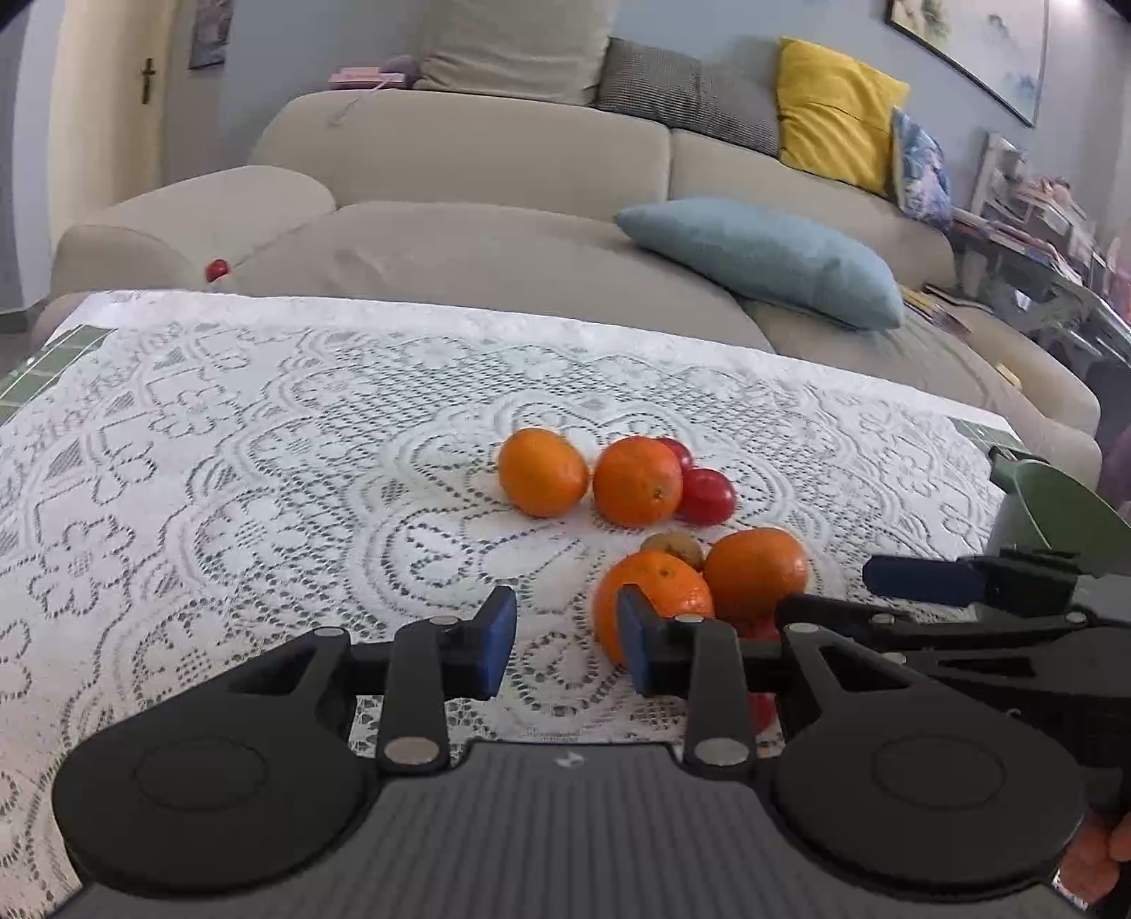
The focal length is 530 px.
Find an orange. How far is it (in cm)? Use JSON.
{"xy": [543, 473], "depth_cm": 23.6}
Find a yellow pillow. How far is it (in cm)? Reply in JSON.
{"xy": [834, 103], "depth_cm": 101.4}
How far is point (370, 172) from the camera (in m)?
0.977
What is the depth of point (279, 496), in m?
0.233
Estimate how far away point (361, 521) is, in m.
0.231
